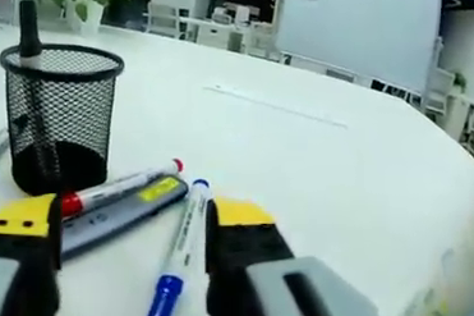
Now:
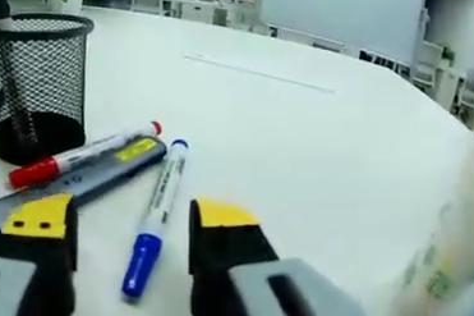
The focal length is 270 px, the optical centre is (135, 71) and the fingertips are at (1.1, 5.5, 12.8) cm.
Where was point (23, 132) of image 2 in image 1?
[48, 168]
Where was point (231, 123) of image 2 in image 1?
[250, 160]
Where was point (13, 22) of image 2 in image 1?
[42, 58]
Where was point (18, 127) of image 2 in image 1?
[43, 163]
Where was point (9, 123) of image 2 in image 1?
[34, 156]
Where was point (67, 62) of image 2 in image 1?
[96, 102]
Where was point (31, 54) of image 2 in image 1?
[61, 94]
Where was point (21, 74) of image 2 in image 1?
[49, 113]
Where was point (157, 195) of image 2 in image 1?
[180, 237]
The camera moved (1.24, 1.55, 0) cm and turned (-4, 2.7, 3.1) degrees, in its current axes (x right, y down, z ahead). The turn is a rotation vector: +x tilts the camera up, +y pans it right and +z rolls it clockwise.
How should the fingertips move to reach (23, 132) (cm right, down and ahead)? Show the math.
Match in image 1: (48, 168)
Lens distortion: too large to triangulate
Depth ~ 16.6 cm
Right of the camera ~ -7.4 cm
Down from the camera ~ 4.1 cm
Offset = (right, down, depth) - fingertips = (-7.4, 4.1, 16.6) - (1.1, 5.5, 12.8) = (-8.5, -1.4, 3.8) cm
Between the fingers? no
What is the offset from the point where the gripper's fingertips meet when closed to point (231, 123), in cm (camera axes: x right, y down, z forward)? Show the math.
Match in image 1: (250, 160)
Lens distortion: too large to triangulate
Depth ~ 27.0 cm
Right of the camera ~ 10.3 cm
Down from the camera ~ 5.6 cm
Offset = (right, down, depth) - fingertips = (10.3, 5.6, 27.0) - (1.1, 5.5, 12.8) = (9.2, 0.1, 14.2) cm
Between the fingers? no
